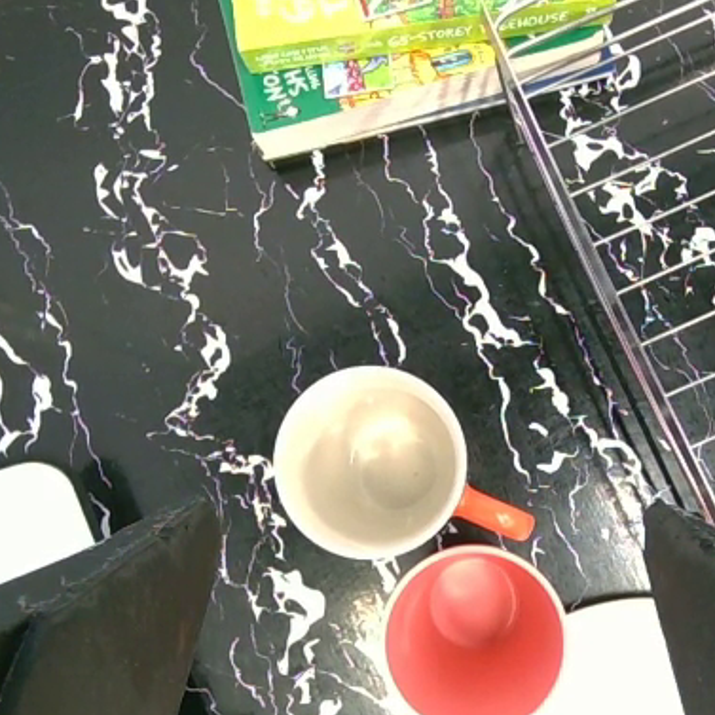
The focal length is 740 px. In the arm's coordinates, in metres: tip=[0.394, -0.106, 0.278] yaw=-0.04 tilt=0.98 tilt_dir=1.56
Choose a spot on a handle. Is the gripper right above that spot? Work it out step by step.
Handle: pixel (478, 509)
Spot straight below the gripper: (453, 507)
Error right in the picture ≈ 0.011 m
Error up in the picture ≈ -0.001 m
Picture right, in the arm's axes = (cos(yaw), sin(yaw)) = (cos(-0.04), sin(-0.04)) = (0.999, -0.040)
Picture up, in the arm's axes = (-sin(yaw), cos(yaw)) = (0.040, 0.999)
Move = error right · picture right + error up · picture up = 0.011 · (0.999, -0.040) + (-0.001) · (0.040, 0.999) = (0.011, -0.001) m
Target = tip + move = (0.394, -0.106) + (0.011, -0.001) = (0.405, -0.107) m
Distance to move = √(0.011² + (-0.001)²) = 0.011 m
Lined up (within 0.02 m)? 0.011 < 0.02, so yes
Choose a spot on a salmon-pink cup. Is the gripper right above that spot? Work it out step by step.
Salmon-pink cup: pixel (473, 636)
Spot straight below the gripper: (453, 507)
Error right in the picture ≈ 0.009 m
Error up in the picture ≈ -0.070 m
Picture right, in the arm's axes = (cos(yaw), sin(yaw)) = (cos(-0.04), sin(-0.04)) = (0.999, -0.040)
Picture up, in the arm's axes = (-sin(yaw), cos(yaw)) = (0.040, 0.999)
Move = error right · picture right + error up · picture up = 0.009 · (0.999, -0.040) + (-0.070) · (0.040, 0.999) = (0.006, -0.070) m
Target = tip + move = (0.394, -0.106) + (0.006, -0.070) = (0.400, -0.176) m
Distance to move = √(0.006² + (-0.070)²) = 0.070 m
Lined up (within 0.02 m)? 0.070 ≥ 0.02, so no
